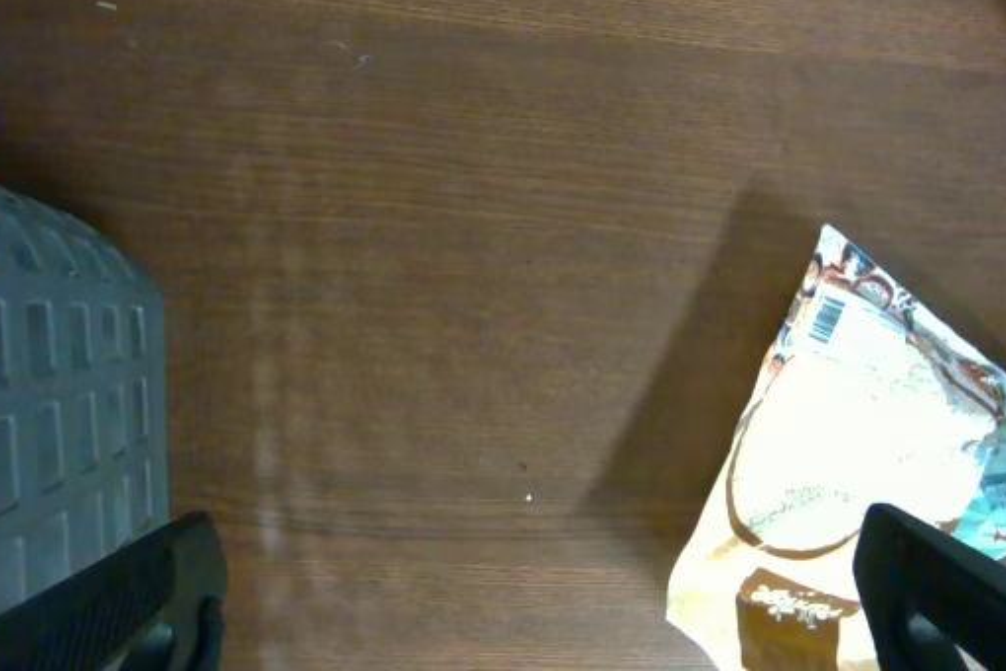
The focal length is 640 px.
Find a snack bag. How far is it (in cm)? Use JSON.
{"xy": [882, 401], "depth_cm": 31.6}
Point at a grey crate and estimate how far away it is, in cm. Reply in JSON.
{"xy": [40, 490], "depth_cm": 21.0}
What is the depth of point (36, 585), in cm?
20.5
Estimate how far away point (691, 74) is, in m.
0.341
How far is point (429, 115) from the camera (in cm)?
33.0
